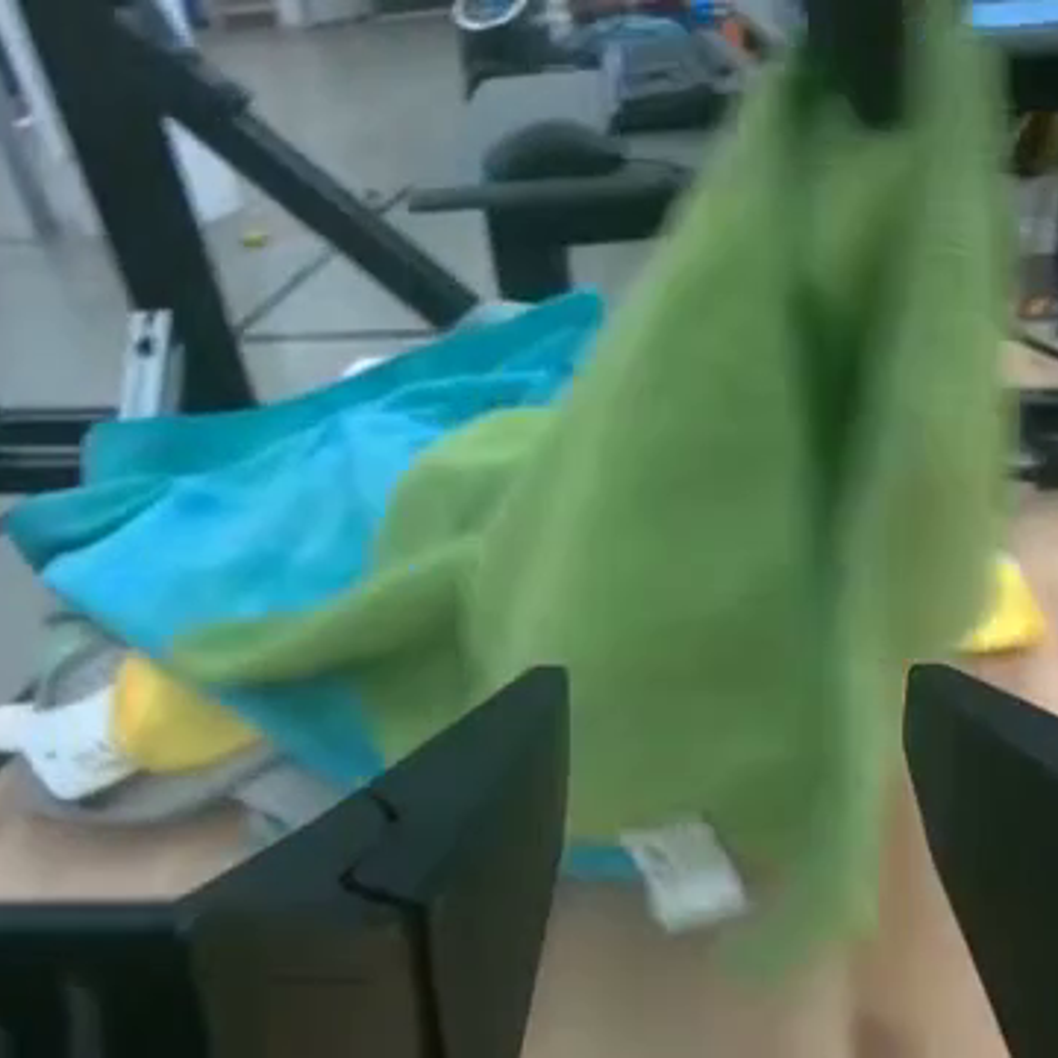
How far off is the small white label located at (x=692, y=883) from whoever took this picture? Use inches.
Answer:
8.7 inches.
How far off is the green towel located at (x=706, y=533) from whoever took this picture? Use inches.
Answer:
7.1 inches.
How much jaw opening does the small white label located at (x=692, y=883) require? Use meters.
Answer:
Something like 0.020 meters.
